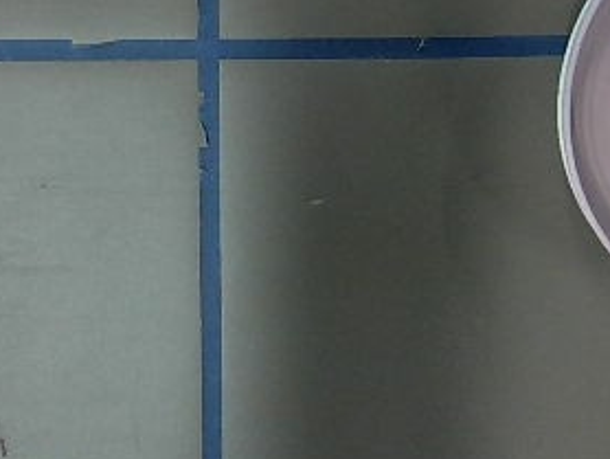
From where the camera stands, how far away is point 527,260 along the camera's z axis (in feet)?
1.663

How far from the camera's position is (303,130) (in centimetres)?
48.8

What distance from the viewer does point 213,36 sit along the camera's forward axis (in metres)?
0.476

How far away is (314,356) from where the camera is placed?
51.4 centimetres

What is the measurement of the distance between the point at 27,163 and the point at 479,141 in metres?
0.218

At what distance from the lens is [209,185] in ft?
1.614

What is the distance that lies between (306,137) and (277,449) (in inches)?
6.23

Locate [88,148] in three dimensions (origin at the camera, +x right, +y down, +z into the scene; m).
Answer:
(-0.103, -0.039, 0.485)

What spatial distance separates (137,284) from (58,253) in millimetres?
41

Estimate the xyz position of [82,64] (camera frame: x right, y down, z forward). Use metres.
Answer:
(-0.106, -0.078, 0.476)

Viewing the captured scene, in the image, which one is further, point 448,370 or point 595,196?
point 448,370

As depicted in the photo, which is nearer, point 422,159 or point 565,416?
point 422,159

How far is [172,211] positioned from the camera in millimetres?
494

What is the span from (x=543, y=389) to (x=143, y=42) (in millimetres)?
263

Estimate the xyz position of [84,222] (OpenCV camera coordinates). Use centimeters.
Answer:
(-10.6, -0.3, 49.3)

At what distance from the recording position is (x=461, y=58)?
483mm

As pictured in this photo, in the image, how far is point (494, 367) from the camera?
0.519 metres

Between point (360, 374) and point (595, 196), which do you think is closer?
point (595, 196)

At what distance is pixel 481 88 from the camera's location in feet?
1.597

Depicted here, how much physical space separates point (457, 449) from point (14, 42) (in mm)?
297

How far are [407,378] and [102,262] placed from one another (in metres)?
0.162
